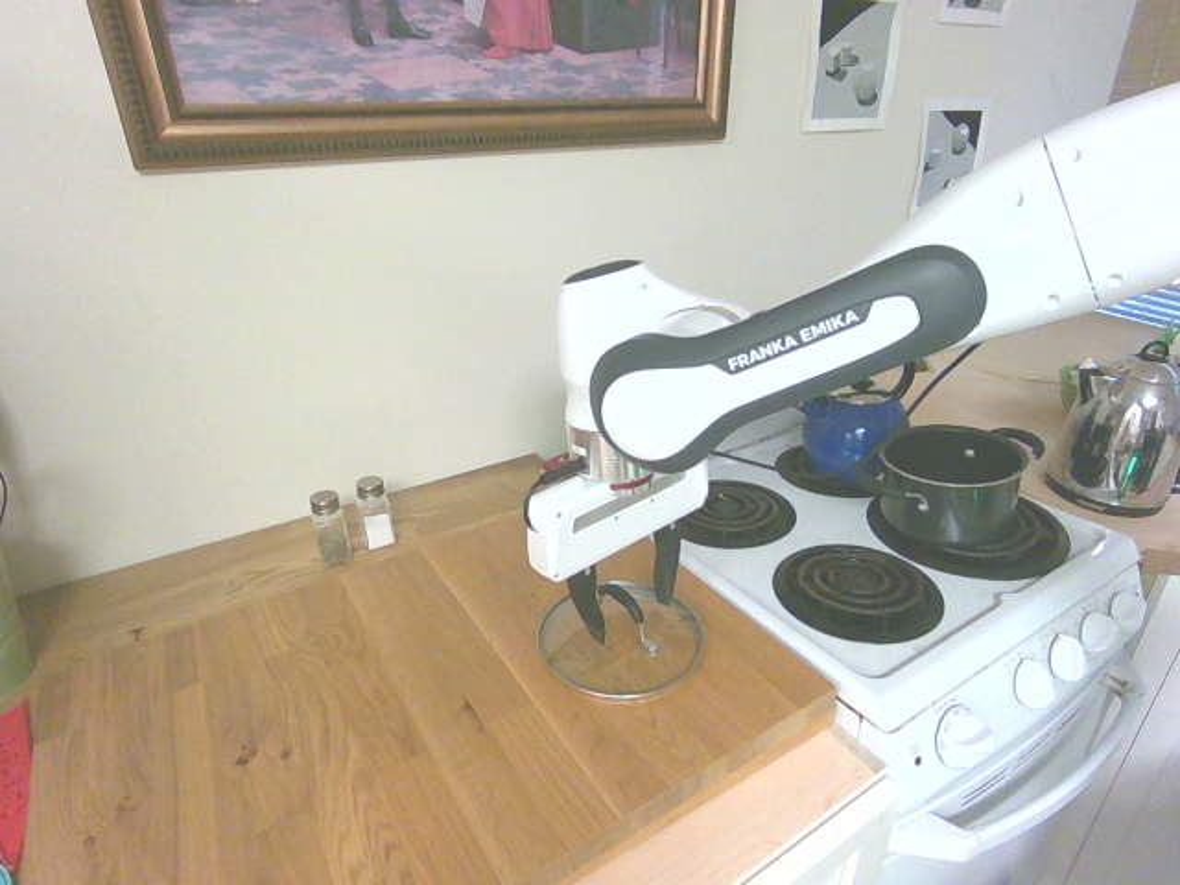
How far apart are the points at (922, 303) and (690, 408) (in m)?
0.149
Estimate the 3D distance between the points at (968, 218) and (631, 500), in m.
0.360
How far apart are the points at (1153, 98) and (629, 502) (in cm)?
45.3
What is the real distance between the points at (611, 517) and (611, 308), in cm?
19.0
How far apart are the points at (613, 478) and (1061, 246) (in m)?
0.357
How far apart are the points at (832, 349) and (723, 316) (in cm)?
13.6
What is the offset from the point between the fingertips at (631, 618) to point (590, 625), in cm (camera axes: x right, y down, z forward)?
-4.1, -0.1, -3.4
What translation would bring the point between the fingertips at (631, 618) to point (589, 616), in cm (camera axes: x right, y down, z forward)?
-4.2, -1.2, -4.2
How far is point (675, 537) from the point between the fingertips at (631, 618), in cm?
9.3
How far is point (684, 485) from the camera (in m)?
0.713
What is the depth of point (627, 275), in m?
0.579
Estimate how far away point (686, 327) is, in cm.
52.9
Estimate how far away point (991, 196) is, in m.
0.420
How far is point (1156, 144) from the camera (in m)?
0.380
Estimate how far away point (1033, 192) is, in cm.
40.8
